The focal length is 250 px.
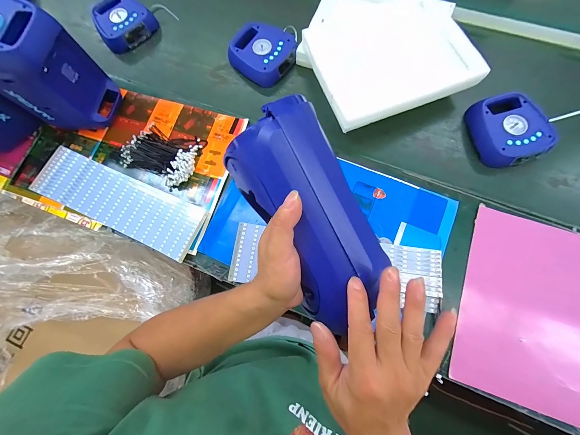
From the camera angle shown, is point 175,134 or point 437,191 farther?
point 175,134

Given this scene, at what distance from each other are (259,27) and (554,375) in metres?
1.047

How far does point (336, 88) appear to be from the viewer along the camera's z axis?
1.936 ft

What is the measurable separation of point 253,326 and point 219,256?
33.6 centimetres

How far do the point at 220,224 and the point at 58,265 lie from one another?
73.3cm

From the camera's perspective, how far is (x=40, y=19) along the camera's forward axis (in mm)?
449

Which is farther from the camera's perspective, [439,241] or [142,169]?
[142,169]

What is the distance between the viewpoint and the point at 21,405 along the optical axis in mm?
193

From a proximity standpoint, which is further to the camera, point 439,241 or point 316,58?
point 316,58

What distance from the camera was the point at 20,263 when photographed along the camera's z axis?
880mm

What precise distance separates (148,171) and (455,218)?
741 mm

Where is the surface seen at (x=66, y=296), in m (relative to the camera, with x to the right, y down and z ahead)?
(-0.804, 0.284, 0.899)

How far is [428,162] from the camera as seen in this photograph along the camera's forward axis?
0.646 meters

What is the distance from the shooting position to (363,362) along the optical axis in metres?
0.194

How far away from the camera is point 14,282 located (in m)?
0.907

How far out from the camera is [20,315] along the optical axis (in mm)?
855

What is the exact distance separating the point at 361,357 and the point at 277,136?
19.3 centimetres

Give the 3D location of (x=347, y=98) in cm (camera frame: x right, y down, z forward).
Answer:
(13.4, -27.7, 58.0)

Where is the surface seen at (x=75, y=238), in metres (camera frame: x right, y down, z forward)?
(-0.796, 0.076, 0.926)

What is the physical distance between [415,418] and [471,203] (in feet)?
3.294

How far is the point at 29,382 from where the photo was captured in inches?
8.71
